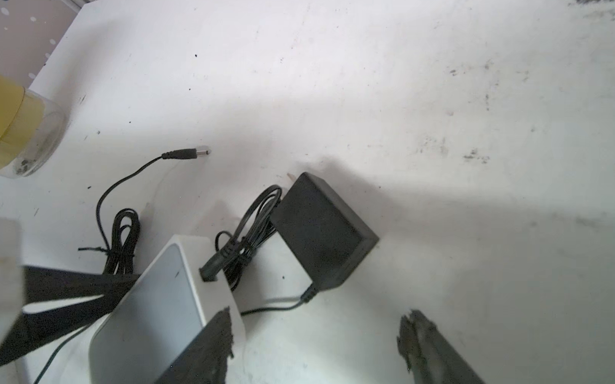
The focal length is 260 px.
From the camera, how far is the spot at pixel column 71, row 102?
38.1 cm
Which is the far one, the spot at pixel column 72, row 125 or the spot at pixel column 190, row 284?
the spot at pixel column 72, row 125
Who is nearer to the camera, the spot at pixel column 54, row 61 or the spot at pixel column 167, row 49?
the spot at pixel column 167, row 49
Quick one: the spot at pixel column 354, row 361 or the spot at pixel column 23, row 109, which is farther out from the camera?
the spot at pixel column 23, row 109
